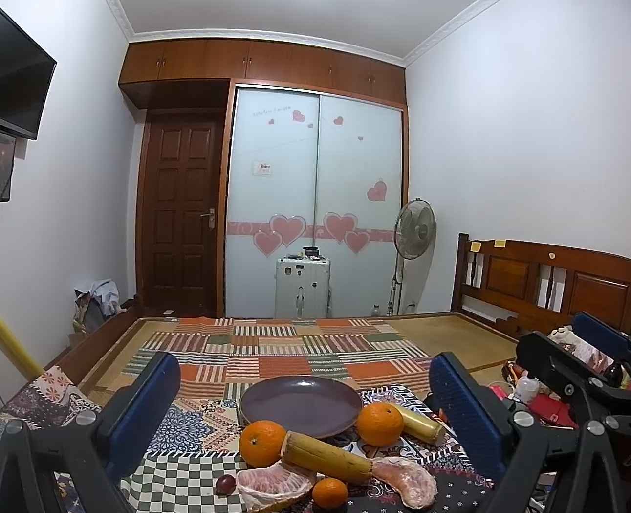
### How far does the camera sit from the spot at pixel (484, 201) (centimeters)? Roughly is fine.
161

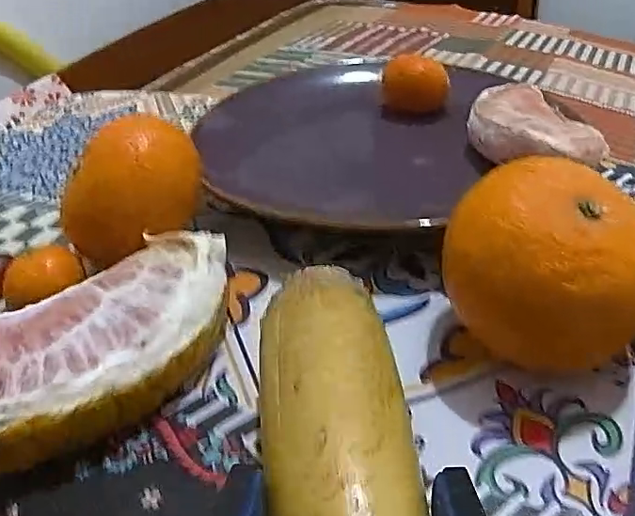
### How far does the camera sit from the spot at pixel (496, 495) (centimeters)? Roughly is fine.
14

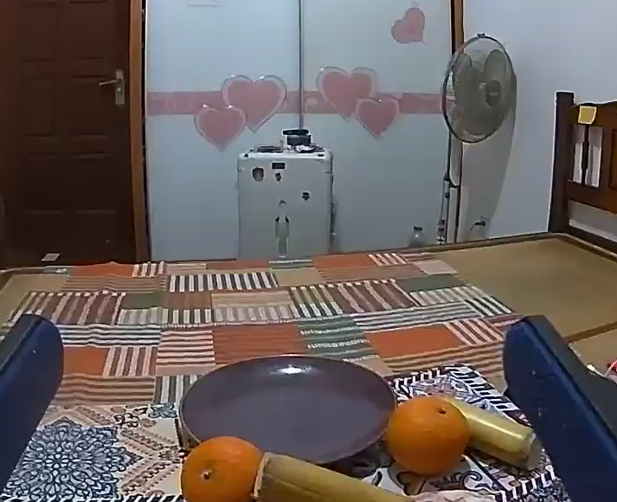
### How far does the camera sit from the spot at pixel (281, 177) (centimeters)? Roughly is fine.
199

